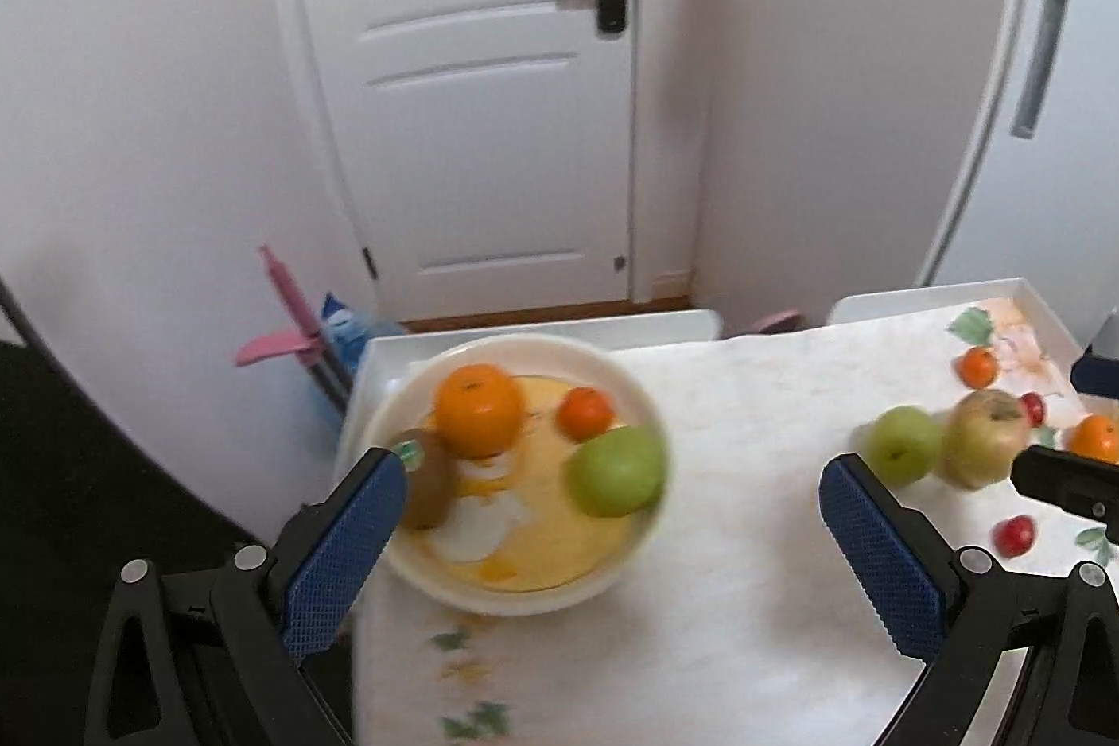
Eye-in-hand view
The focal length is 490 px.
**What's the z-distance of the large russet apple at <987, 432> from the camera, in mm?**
approximately 255 millimetres

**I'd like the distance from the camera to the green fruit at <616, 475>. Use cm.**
approximately 25.4 centimetres

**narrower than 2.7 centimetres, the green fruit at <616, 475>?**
no

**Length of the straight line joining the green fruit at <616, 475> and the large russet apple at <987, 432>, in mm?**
approximately 250 millimetres

